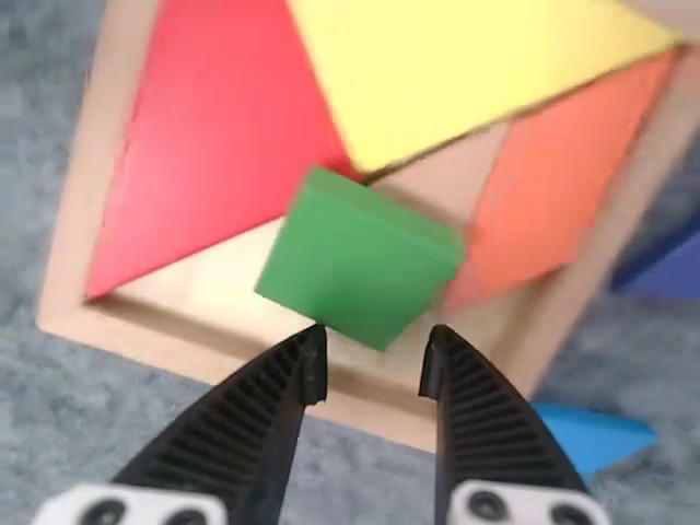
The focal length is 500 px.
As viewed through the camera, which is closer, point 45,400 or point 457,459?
point 457,459

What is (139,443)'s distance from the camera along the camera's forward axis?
0.14 metres

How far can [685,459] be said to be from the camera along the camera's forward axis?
5.86 inches

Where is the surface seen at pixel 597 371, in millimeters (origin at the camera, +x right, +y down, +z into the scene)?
(70, 32, 139)

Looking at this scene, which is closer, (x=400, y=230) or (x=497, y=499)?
(x=497, y=499)

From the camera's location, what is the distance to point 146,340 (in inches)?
4.83

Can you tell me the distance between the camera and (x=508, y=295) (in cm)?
12.5

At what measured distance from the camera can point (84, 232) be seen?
11.6cm

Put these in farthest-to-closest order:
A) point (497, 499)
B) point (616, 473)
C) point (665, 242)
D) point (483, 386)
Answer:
point (616, 473) > point (665, 242) > point (483, 386) > point (497, 499)

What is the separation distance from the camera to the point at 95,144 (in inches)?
4.30

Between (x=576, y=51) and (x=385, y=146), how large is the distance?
0.04m

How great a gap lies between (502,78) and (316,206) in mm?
48

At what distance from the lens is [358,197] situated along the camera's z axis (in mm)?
104

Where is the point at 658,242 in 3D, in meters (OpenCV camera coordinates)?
(0.079, -0.004, 0.125)

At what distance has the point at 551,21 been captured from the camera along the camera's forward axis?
0.333ft

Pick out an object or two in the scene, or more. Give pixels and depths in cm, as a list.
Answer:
- red triangle [208,141]: 11.0 cm
- green square [356,258]: 10.7 cm
- wooden tray [91,233]: 11.6 cm
- yellow triangle [459,65]: 10.4 cm

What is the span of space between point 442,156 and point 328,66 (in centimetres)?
3.2

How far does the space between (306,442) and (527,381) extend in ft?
0.21
